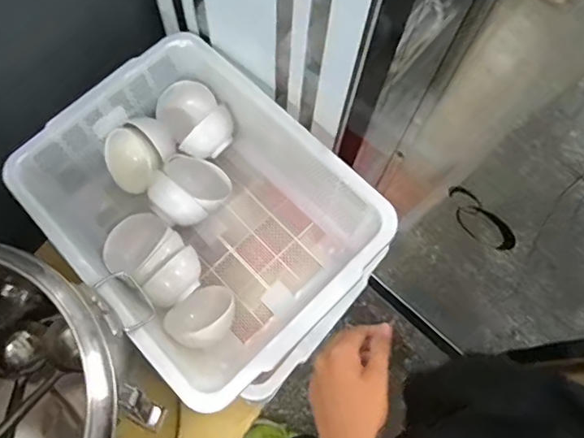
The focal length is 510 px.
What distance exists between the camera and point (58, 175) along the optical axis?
2.948 feet

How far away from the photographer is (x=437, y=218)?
1587 millimetres

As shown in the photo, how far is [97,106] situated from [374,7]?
0.548 metres

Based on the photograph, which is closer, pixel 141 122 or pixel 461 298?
pixel 141 122

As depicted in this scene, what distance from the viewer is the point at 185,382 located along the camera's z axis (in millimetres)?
724

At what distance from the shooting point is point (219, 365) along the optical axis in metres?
0.843

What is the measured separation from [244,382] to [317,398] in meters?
0.217

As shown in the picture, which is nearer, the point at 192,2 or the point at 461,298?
the point at 192,2

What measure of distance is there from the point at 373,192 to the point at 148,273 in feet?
1.283

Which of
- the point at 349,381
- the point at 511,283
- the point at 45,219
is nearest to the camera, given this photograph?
the point at 349,381

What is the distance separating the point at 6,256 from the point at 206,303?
1.148 feet

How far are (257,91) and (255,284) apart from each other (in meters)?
0.342

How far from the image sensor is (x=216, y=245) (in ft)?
3.073

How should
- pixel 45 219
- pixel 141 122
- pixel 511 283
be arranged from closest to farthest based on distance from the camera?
pixel 45 219 → pixel 141 122 → pixel 511 283

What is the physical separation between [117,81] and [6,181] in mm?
265

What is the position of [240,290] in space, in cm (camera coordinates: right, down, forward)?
(-9.4, 12.9, 91.6)

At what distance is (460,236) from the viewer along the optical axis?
1.590m

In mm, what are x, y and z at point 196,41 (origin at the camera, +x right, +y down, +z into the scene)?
(-174, -323, 912)

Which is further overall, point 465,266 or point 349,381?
point 465,266

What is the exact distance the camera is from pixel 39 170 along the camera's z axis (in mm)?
860

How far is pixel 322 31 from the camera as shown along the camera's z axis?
685mm

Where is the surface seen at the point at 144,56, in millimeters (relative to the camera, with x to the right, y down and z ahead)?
(-280, -309, 946)

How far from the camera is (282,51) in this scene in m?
0.806
